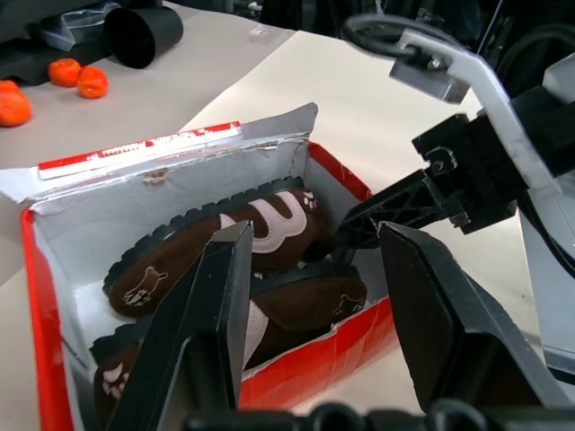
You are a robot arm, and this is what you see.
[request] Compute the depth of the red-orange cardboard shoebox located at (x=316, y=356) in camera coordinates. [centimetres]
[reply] That's 15.1 centimetres.
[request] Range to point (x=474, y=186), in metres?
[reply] Its depth is about 0.178 metres.
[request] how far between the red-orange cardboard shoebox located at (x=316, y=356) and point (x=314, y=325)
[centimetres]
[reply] That's roughly 4.1 centimetres.
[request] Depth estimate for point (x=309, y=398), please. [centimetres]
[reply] 19.6 centimetres from the camera.
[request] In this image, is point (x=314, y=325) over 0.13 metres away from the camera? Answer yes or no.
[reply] yes
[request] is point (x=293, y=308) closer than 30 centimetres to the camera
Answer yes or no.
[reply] yes
